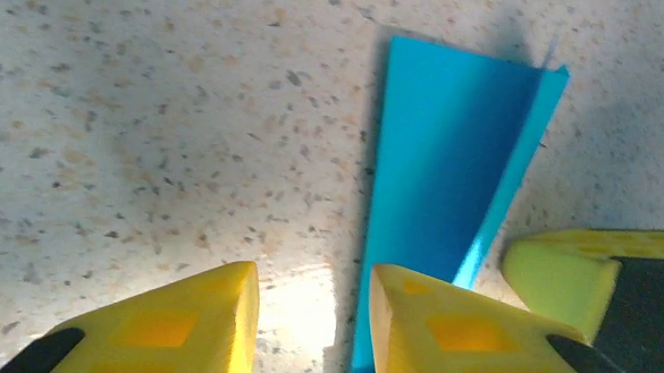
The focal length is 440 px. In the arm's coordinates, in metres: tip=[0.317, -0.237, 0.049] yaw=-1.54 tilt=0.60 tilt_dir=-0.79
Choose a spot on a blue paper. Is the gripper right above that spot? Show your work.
Blue paper: at (468, 115)
Spot straight below the gripper: (255, 235)
Gap right in the image ≈ 0.078 m
Gap up in the image ≈ 0.033 m
Image right, in the arm's axes = (cos(yaw), sin(yaw)) = (cos(-1.54), sin(-1.54)) = (0.031, -1.000)
Image up, in the arm's axes = (-sin(yaw), cos(yaw)) = (1.000, 0.031)
Move = gap right · image right + gap up · image up = 0.078 · (0.031, -1.000) + 0.033 · (1.000, 0.031) = (0.035, -0.077) m
Target = tip + move = (0.317, -0.237) + (0.035, -0.077) = (0.352, -0.314) m
Distance to move = √(0.035² + (-0.077)²) = 0.085 m
Lined up (within 0.02 m)? 0.085 ≥ 0.02, so no
